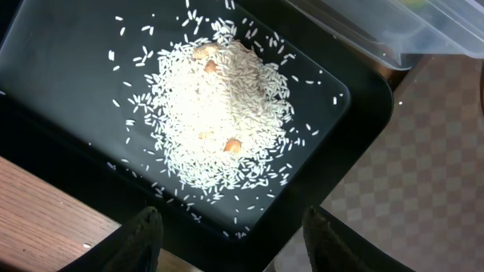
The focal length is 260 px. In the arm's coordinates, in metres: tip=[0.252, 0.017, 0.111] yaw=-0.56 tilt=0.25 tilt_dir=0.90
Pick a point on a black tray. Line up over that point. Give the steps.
Black tray: pixel (69, 171)
Spot straight below the gripper: (224, 141)
Offset right in the image: about -0.119 m
Offset up in the image: about -0.021 m
Image right, in the arm's axes = (cos(yaw), sin(yaw)) = (cos(-0.56), sin(-0.56)) = (0.847, -0.531)
Image up, in the arm's axes = (-sin(yaw), cos(yaw)) = (0.531, 0.847)
Move = offset right * image right + offset up * image up = -0.119 * (0.847, -0.531) + (-0.021) * (0.531, 0.847) = (-0.112, 0.045) m
Target = tip + move = (0.252, 0.017) + (-0.112, 0.045) = (0.140, 0.062) m
Length of the move = sqrt((-0.112)^2 + 0.045^2) = 0.121 m
Lined up before moving (within 0.02 m)? 0.121 >= 0.02, so no
